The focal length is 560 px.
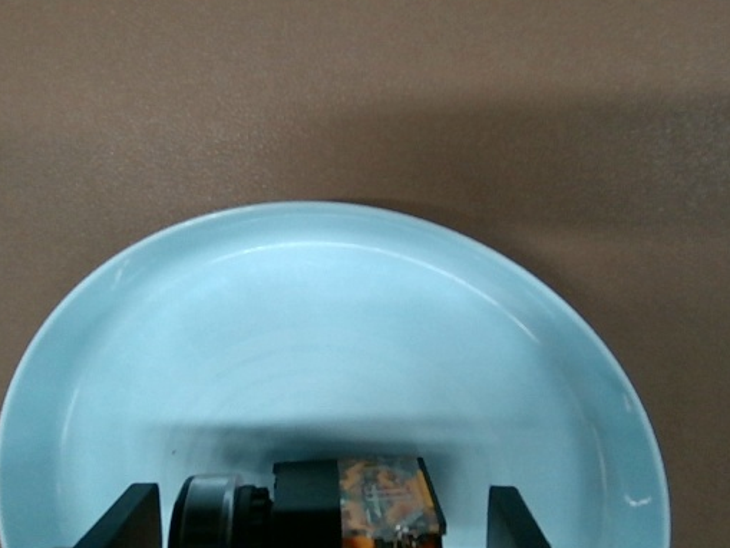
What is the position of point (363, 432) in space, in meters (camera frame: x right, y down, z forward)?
(0.000, 0.045, 0.154)

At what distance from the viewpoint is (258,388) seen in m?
0.15

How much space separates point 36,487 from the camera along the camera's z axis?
0.16m

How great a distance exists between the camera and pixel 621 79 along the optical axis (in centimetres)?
13.7

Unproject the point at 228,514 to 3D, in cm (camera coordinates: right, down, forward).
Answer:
(-3.4, 5.9, 13.3)

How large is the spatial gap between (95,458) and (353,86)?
0.13 meters

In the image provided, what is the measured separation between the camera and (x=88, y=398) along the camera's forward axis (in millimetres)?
156

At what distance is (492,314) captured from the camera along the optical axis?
13.9cm

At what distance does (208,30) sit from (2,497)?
5.51 inches

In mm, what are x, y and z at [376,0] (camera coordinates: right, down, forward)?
(3, -66, 139)

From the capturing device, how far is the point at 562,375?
141 millimetres

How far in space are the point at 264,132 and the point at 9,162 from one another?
73 mm

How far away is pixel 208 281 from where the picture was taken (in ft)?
0.48

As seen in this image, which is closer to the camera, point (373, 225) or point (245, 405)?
point (373, 225)

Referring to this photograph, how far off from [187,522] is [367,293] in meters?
0.07

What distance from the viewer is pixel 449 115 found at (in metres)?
0.14

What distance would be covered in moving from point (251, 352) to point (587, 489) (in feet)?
0.32

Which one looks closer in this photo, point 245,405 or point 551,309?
point 551,309

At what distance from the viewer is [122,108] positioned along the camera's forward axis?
148 millimetres
